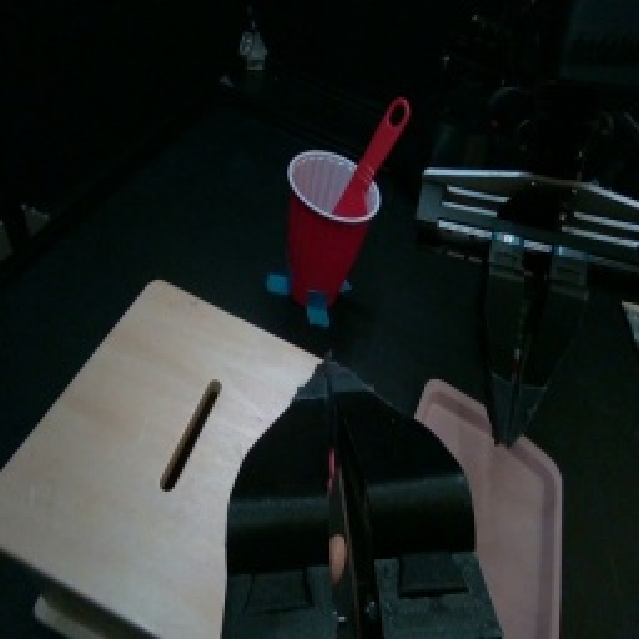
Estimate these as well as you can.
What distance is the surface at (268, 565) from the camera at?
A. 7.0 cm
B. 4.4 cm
A. 7.0 cm
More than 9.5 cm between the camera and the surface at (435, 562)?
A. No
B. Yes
A. No
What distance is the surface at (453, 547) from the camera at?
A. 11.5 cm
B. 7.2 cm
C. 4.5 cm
B. 7.2 cm
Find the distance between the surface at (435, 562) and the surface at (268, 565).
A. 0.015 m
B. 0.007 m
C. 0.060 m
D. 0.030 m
D. 0.030 m
